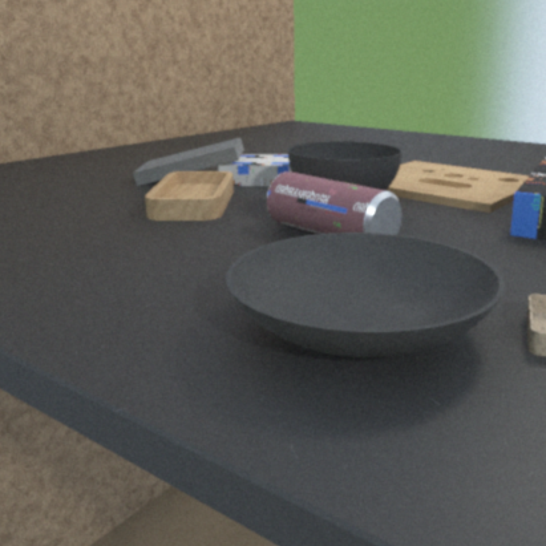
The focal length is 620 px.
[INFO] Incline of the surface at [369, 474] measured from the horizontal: 0°
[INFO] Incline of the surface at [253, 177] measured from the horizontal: 90°
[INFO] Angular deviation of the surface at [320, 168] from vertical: 7°
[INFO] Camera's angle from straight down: 69°
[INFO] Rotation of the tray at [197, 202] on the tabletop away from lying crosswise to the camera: 87°
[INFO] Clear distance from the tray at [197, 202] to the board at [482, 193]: 14.2 cm
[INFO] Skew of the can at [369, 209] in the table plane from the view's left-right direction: 48°
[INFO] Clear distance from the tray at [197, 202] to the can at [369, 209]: 6.2 cm
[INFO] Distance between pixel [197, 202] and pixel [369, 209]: 20.3 cm
